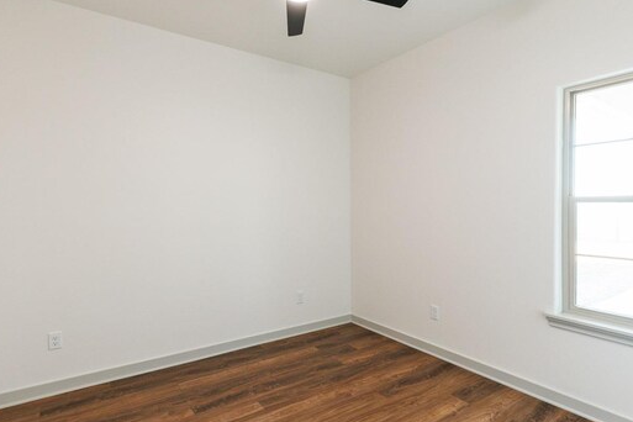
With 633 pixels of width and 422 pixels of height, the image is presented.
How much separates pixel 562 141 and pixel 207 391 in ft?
9.66

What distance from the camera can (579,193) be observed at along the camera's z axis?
2.33 metres

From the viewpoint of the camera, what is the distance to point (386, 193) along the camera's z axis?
11.9 ft

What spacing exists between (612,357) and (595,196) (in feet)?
3.13

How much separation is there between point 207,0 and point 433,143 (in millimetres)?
2062

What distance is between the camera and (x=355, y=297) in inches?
159

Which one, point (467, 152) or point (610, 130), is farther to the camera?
point (467, 152)

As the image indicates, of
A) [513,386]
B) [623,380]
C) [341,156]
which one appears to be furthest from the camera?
[341,156]

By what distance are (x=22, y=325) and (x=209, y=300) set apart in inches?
49.8

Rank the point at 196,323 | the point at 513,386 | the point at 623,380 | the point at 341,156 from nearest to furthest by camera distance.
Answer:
the point at 623,380, the point at 513,386, the point at 196,323, the point at 341,156

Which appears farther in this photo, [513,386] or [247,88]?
[247,88]

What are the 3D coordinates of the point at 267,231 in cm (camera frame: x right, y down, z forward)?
(-47, 20, 351)

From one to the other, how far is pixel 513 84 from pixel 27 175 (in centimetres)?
339

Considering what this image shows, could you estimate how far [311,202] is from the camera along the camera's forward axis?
3.80m

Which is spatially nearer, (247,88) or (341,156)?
(247,88)

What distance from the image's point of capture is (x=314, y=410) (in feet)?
7.70

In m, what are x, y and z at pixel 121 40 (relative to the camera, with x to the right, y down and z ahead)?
(-1.47, -1.29, 2.77)

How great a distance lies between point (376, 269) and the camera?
3767 millimetres

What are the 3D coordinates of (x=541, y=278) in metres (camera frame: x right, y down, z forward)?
(1.51, 0.45, 2.45)

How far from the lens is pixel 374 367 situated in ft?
9.66

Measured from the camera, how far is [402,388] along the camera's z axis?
2.60 m

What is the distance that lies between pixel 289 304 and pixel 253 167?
54.9 inches

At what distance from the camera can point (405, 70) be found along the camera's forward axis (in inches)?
134
